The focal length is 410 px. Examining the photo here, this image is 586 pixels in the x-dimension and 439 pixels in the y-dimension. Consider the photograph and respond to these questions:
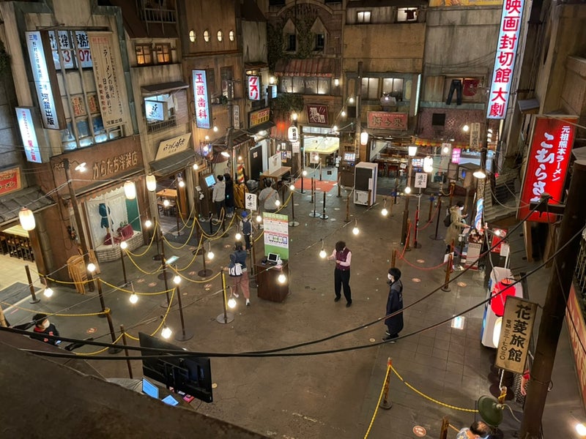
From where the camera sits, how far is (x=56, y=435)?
5.13 feet

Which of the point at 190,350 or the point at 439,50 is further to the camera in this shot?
the point at 439,50

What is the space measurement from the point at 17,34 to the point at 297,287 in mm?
11908

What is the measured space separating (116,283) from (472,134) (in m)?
18.2

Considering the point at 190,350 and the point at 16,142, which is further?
the point at 16,142

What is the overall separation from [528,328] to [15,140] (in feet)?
49.7

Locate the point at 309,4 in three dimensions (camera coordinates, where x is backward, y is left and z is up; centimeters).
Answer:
(-2472, -99, 1295)

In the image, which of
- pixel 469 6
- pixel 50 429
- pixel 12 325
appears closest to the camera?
pixel 50 429

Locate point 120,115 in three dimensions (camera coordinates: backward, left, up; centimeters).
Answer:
(-1633, 687, 415)

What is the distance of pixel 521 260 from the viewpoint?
1177 cm

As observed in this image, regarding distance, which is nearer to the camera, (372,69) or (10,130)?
(10,130)

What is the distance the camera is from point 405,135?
2416 cm

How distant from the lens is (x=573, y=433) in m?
6.69

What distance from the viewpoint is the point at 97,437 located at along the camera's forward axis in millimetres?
1559

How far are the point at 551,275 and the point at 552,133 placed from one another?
4.08 metres

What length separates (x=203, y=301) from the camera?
14.2 m

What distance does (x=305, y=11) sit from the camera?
24.9 m

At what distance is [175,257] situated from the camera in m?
17.3

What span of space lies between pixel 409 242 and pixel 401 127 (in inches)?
339

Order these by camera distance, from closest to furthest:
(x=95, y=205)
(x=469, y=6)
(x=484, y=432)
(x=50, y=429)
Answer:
(x=50, y=429), (x=484, y=432), (x=95, y=205), (x=469, y=6)

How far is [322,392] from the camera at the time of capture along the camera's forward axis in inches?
399

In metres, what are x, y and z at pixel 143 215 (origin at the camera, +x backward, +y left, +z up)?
(-18.28, 6.67, 0.18)

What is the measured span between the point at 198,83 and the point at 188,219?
649 centimetres
